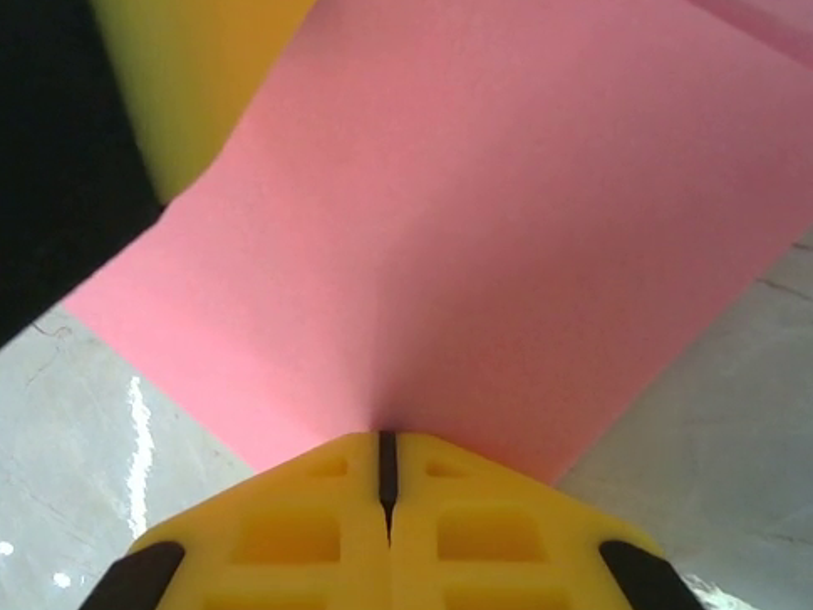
gripper tip distance to the paper at (522, 203) (m) = 0.045
